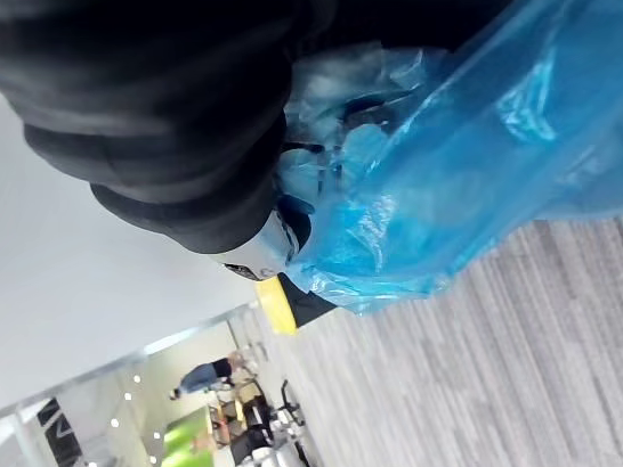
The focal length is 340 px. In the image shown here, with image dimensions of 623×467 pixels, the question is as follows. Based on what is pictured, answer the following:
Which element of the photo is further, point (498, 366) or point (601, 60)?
point (498, 366)

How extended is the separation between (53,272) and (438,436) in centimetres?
153.5

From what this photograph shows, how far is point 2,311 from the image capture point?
1.155 metres

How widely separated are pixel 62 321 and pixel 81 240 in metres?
0.299

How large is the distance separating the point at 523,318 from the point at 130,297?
1.285 meters

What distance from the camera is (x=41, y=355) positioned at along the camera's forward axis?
1187 mm

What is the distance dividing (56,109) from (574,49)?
103mm

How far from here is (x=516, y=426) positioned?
36.44 inches

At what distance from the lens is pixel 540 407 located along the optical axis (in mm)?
832

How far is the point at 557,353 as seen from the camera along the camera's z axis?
74.2cm

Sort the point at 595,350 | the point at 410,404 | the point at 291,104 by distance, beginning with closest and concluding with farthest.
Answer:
the point at 291,104
the point at 595,350
the point at 410,404

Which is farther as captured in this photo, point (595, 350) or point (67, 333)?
point (67, 333)

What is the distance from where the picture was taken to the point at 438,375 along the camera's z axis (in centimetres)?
113.9

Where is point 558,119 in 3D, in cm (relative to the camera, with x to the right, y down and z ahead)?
(6.0, -2.8, 8.6)

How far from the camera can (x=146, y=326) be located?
4.355 ft

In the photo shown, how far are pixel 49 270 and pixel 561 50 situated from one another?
5.033ft

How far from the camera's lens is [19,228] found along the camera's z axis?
119.9cm

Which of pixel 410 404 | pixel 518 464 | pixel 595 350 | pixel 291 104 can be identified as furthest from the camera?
pixel 410 404

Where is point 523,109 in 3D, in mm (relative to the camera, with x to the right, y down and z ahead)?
(53, -31, 89)

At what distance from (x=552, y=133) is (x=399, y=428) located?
1.766m

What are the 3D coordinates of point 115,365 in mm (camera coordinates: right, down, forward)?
(-749, 504, 1299)

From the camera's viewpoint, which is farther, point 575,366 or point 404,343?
point 404,343

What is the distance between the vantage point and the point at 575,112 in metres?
0.085
